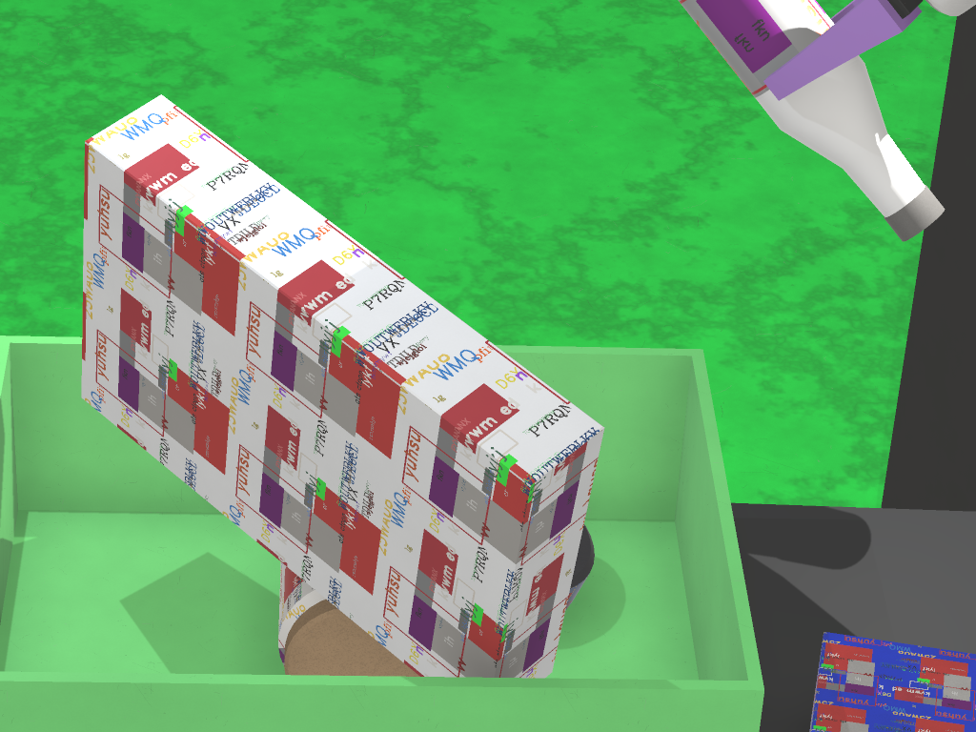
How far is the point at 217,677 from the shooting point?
55.84 inches

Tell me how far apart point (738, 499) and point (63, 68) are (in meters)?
1.176

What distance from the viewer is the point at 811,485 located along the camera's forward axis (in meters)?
3.050

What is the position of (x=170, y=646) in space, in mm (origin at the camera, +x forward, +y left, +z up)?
(1618, 175, -155)

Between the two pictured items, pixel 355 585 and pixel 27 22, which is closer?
pixel 355 585

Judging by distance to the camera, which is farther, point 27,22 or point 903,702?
point 27,22

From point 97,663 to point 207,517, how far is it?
0.145 metres

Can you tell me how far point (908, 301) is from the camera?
3357mm

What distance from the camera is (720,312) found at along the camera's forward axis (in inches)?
130.67

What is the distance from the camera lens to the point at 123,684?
4.634ft

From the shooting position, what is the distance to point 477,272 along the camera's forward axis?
11.037 ft

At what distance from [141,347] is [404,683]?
0.236 meters

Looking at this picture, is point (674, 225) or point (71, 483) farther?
point (674, 225)

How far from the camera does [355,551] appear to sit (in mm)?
1475

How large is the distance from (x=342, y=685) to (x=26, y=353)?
1.125 feet

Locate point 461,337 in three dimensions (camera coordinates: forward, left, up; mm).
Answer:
(1391, 12, 13)

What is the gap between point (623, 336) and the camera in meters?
3.267
